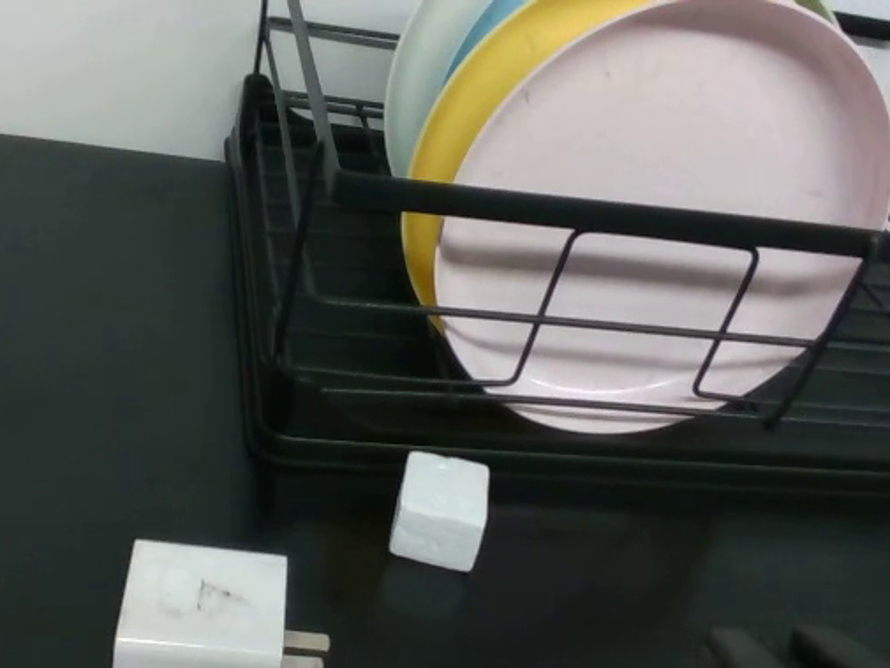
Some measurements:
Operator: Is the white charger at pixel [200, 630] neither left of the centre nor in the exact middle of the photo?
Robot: no
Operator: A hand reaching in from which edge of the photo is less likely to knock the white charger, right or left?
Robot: right
